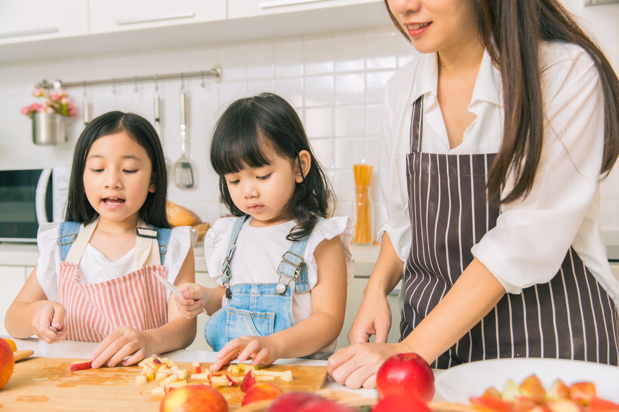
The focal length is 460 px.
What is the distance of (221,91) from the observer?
2115 millimetres

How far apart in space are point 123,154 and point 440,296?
2.49ft

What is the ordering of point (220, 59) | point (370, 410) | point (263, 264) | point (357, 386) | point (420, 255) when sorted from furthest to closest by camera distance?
1. point (220, 59)
2. point (263, 264)
3. point (420, 255)
4. point (357, 386)
5. point (370, 410)

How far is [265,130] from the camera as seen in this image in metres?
0.97

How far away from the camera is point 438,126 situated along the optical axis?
0.82m

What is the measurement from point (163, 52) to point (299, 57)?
66cm

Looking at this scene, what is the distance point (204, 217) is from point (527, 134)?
1.71m

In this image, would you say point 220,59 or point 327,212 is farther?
point 220,59

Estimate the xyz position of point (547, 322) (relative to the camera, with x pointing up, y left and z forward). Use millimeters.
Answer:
(-180, -366, 710)

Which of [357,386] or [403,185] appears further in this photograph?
[403,185]

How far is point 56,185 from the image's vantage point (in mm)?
1754

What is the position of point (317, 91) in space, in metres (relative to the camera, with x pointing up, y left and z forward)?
(0.50, -0.04, 2.02)

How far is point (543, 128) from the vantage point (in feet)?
2.03

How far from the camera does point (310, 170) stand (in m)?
1.10

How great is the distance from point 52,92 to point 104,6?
62cm

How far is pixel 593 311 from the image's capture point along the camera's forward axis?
707 mm

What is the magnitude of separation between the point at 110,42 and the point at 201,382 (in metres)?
1.85

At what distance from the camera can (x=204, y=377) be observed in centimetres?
63

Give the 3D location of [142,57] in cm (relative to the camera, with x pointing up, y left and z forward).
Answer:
(71, 79, 219)

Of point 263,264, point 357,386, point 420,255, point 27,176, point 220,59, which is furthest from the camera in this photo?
point 220,59

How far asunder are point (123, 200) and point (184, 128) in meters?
1.15

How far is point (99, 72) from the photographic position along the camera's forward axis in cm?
224

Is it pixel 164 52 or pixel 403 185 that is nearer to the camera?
pixel 403 185
